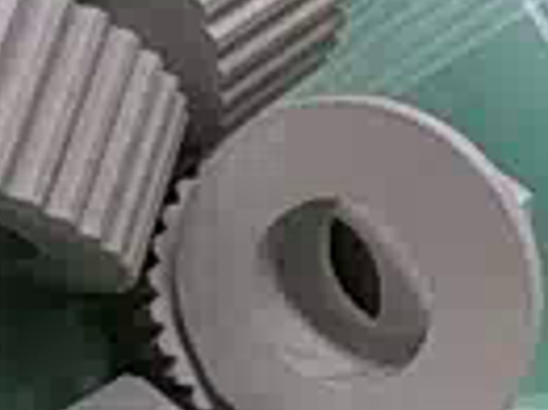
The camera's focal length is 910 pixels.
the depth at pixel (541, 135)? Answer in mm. Pixel (541, 135) has a depth from the camera of 261 millimeters.
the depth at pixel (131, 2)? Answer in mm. Pixel (131, 2) has a depth from the camera of 268 millimeters.
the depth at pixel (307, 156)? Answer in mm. Pixel (307, 156) has a depth from the camera of 230 millimeters.
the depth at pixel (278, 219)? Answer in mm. Pixel (278, 219) has a depth from the camera of 245 millimeters.
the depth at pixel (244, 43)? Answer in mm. Pixel (244, 43) has a depth from the camera of 250 millimeters.
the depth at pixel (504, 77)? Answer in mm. Pixel (504, 77) has a depth from the camera of 258 millimeters.
